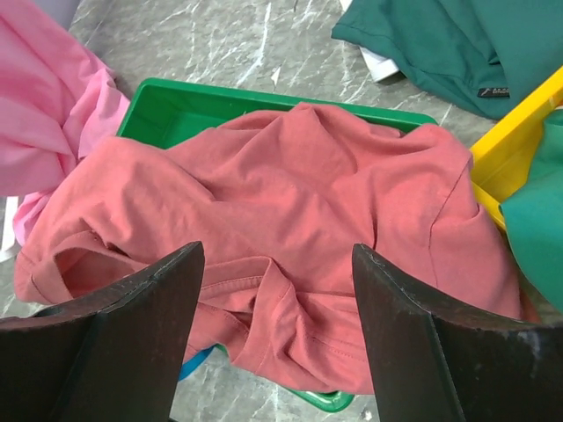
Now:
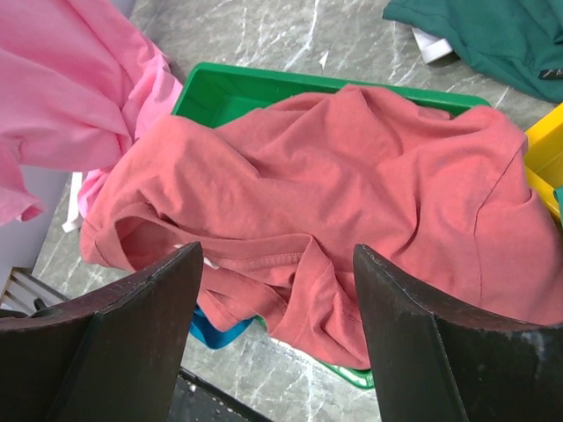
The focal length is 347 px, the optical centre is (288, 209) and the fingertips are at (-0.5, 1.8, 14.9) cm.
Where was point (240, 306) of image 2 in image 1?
[199, 335]
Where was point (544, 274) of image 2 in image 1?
[494, 286]
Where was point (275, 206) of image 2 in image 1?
[232, 229]
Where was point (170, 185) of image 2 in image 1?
[117, 212]
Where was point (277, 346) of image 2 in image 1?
[240, 372]
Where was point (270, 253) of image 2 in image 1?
[228, 278]
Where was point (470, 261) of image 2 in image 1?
[427, 277]
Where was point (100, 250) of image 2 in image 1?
[38, 286]
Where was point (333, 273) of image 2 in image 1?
[294, 295]
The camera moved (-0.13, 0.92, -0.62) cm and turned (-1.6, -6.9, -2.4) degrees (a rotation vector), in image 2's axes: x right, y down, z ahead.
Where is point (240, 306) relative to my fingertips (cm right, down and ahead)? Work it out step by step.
In image 1: (199, 335)
Lens distortion: small, but the shift is too small to rely on once the turn is undone
Estimated depth: about 29.4 cm
Right of the camera = (x - centre x) * depth / focal length = (240 - 288) * 29.4 / 347 = -4.1 cm
Down from the camera = (y - centre y) * depth / focal length = (306 - 209) * 29.4 / 347 = 8.2 cm
From the fingertips = (right, down, depth) - fingertips = (-4.1, 8.2, 29.4) - (-0.5, 1.8, 14.9) = (-3.6, 6.4, 14.5) cm
Between the fingers? no
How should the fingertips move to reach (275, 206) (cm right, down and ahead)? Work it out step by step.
In image 1: (232, 229)
Lens distortion: small
Corrected for the turn = (232, 229) rotated by (1.6, 6.9, 2.4) degrees = (274, 218)
Shift in y = 218 - 206 = 12 px
Pixels from centre = 218 - 209 = 9 px
Depth = (focal length * move down - pixels from centre * move ahead) / shift = (347 * 0.92 - 9 * (-0.62)) / 12 = (319.24 - (-5.58)) / 12 = 324.82 / 12 = 27.1 cm
Right of the camera = (x - centre x) * depth / focal length = (275 - 288) * 27.1 / 347 = -1.0 cm
Down from the camera = (y - centre y) * depth / focal length = (206 - 209) * 27.1 / 347 = -0.2 cm
From the fingertips = (right, down, depth) - fingertips = (-1.0, -0.2, 27.1) - (-0.5, 1.8, 14.9) = (-0.5, -2.0, 12.2) cm
Between the fingers? no
